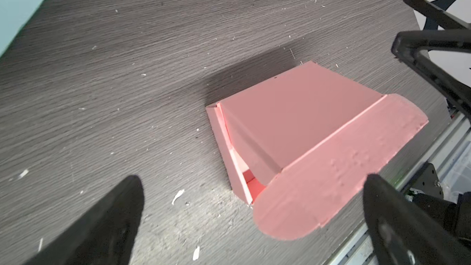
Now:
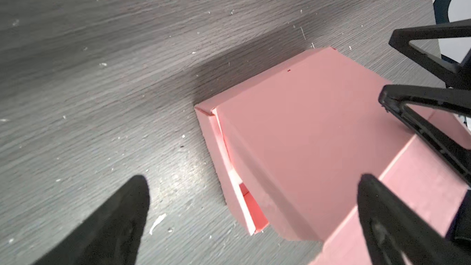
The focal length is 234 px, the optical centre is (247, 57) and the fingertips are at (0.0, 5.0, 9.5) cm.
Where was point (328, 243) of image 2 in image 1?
[286, 168]
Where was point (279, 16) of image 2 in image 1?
[271, 41]
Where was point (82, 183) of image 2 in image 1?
[127, 157]
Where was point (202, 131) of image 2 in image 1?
[212, 126]
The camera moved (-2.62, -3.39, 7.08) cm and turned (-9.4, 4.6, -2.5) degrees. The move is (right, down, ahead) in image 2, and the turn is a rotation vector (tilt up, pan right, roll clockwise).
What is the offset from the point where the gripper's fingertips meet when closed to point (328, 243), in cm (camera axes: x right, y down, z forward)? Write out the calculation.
Same point in image 1: (286, 168)
Lens distortion: small
Corrected for the turn = (286, 168) rotated by (9.4, -4.6, 2.5) degrees = (261, 124)
Disparity in y = 124 − 243 = -119 px
Pixels from centre = 124 − 57 = 67 px
Depth = (focal length × move down − pixels from centre × move ahead) ÷ disparity = (234 × (-3.39) − 67 × 7.08) ÷ (-119) = (-793.26 − 474.36) ÷ (-119) = -1267.62 ÷ (-119) = 10.7 cm
Right of the camera ≈ 3.7 cm
Down from the camera ≈ 8.0 cm
From the fingertips = (right, down, depth) − fingertips = (3.7, 8.0, 10.7) − (0.0, 5.0, 9.5) = (3.7, 3.0, 1.2) cm
Between the fingers? no
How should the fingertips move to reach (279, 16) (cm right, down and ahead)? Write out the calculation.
Same point in image 1: (271, 41)
Lens distortion: small
Corrected for the turn = (271, 41) rotated by (9.4, -4.6, 2.5) degrees = (254, 2)
Disparity in x = 254 − 279 = -25 px
Pixels from centre = 254 − 247 = 7 px
Depth = (focal length × move right − pixels from centre × move ahead) ÷ disparity = (234 × (-2.62) − 7 × 7.08) ÷ (-25) = (-613.08 − 49.56) ÷ (-25) = -662.64 ÷ (-25) = 26.5 cm
Right of the camera ≈ 3.6 cm
Down from the camera ≈ -4.4 cm
From the fingertips = (right, down, depth) − fingertips = (3.6, -4.4, 26.5) − (0.0, 5.0, 9.5) = (3.6, -9.4, 17.0) cm
Between the fingers? no
